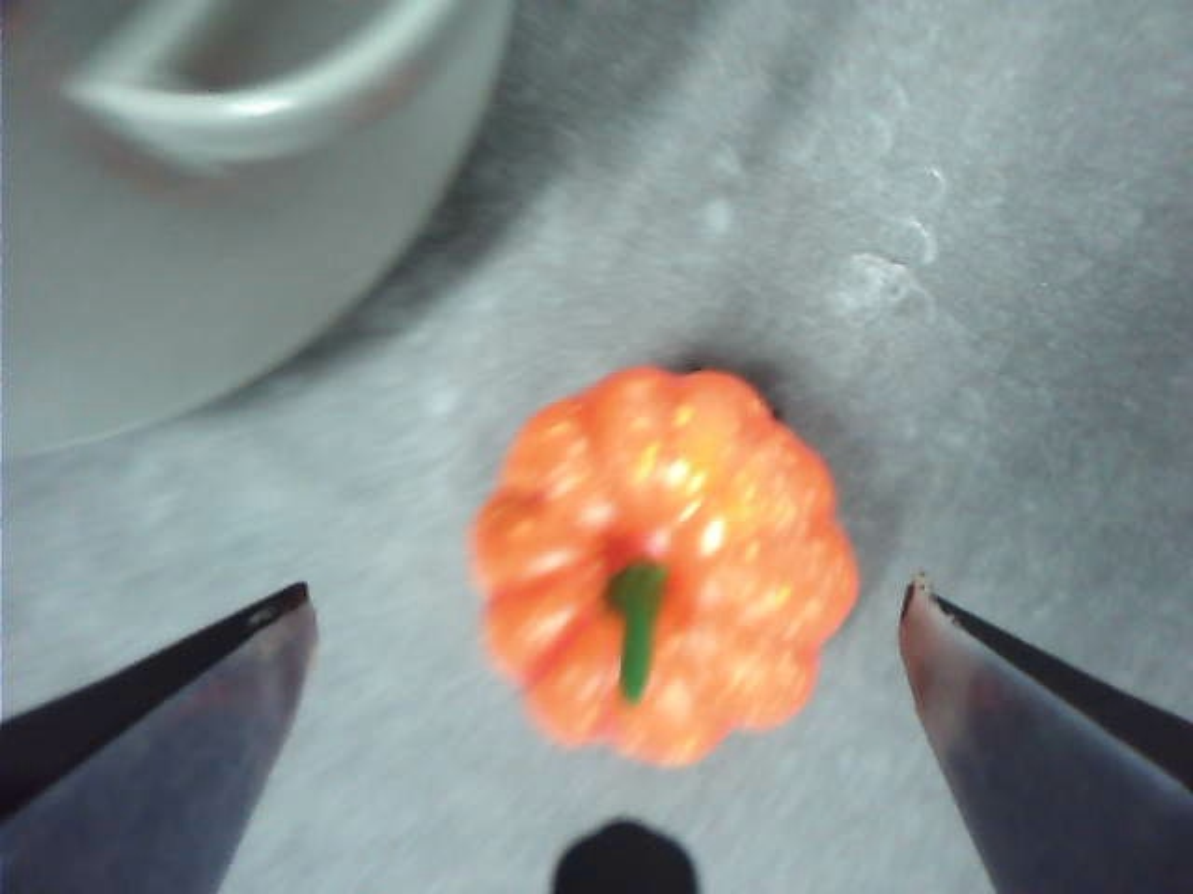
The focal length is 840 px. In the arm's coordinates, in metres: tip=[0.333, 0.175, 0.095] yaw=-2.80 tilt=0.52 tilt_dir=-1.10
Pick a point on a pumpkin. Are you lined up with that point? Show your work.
Pumpkin: at (666, 561)
Spot straight below the gripper: (619, 599)
Error right in the image ≈ 0.009 m
Error up in the image ≈ 0.007 m
Image right, in the arm's axes = (cos(yaw), sin(yaw)) = (cos(-2.80), sin(-2.80)) = (-0.942, -0.335)
Image up, in the arm's axes = (-sin(yaw), cos(yaw)) = (0.335, -0.942)
Move = error right × image right + error up × image up = 0.009 × (-0.942, -0.335) + 0.007 × (0.335, -0.942) = (-0.006, -0.010) m
Target = tip + move = (0.333, 0.175) + (-0.006, -0.010) = (0.327, 0.165) m
Length of the move = √((-0.006)² + (-0.010)²) = 0.012 m
Lined up (within 0.02 m)? 0.012 < 0.02, so yes
